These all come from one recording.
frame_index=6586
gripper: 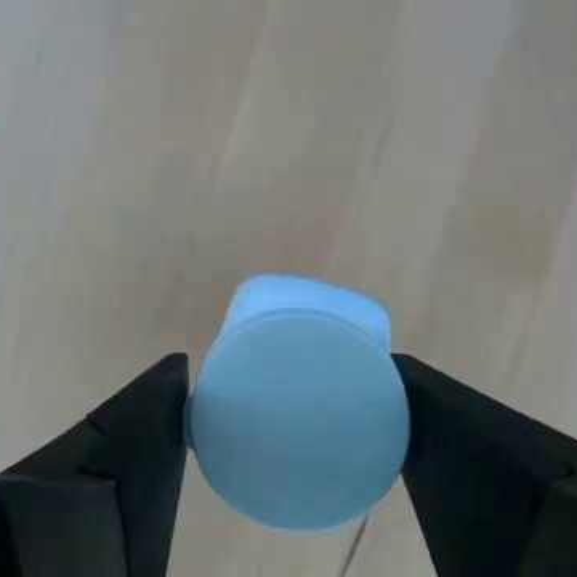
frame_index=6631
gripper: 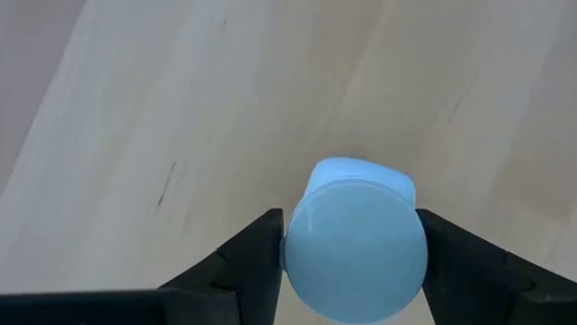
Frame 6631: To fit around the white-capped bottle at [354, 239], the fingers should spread 3.9 cm.
